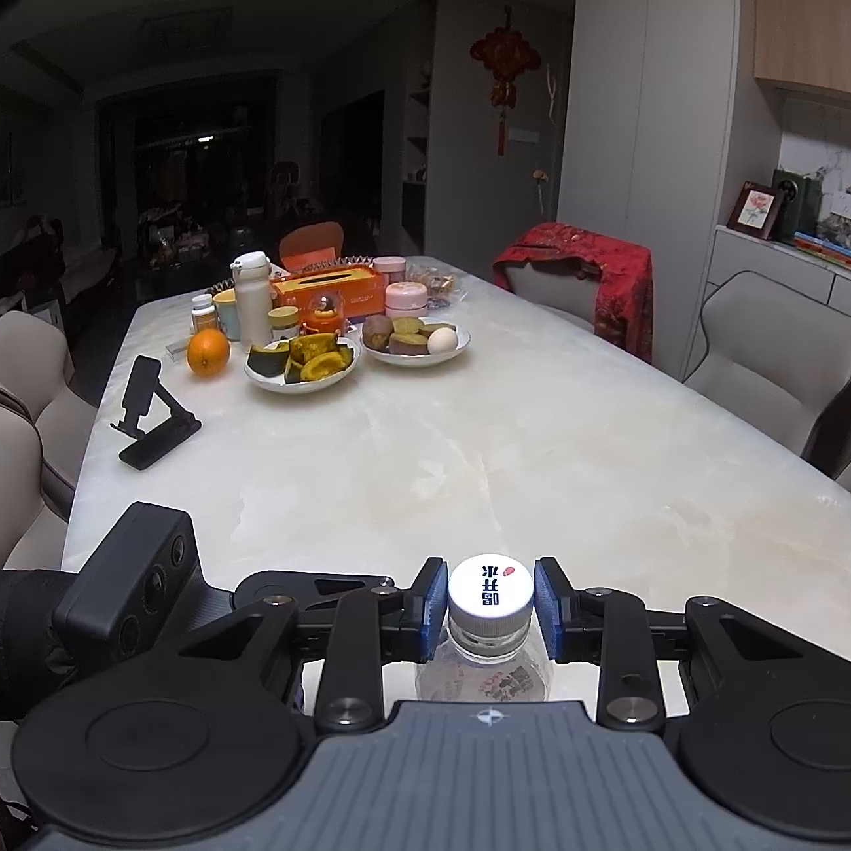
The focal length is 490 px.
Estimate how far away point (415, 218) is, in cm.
306.0
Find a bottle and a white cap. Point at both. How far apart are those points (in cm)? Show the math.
Bottle: pixel (491, 657), depth ≈ 13.3 cm
White cap: pixel (491, 589), depth ≈ 12.8 cm
Offset across the image ≈ 2.3 cm
Depth offset = 13.3 - 12.8 = 0.5 cm
Total distance = √(offset across the image² + depth offset²) = √(2.3² + 0.5²) = 2.4 cm
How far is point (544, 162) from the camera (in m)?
3.067
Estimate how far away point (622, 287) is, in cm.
112.9
